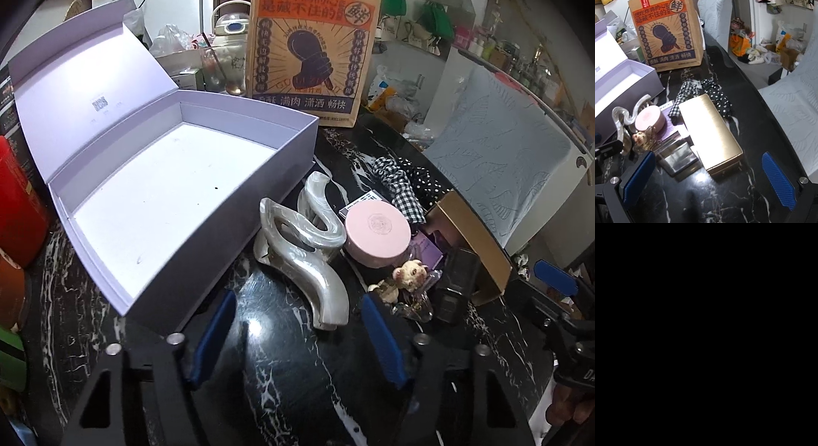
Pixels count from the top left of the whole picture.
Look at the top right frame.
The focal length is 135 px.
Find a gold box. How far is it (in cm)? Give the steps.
Location: (712, 131)
Edges: (693, 144), (725, 124)
Apparent size = √((725 − 693)² + (144 − 124)²) = 38 px
Physical size ≈ 4.4 cm
Depth = focal length × physical size / apparent size = 135 × 4.4 / 38 = 15.6 cm
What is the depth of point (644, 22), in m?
0.253
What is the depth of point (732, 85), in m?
0.273
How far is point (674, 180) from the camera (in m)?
0.160
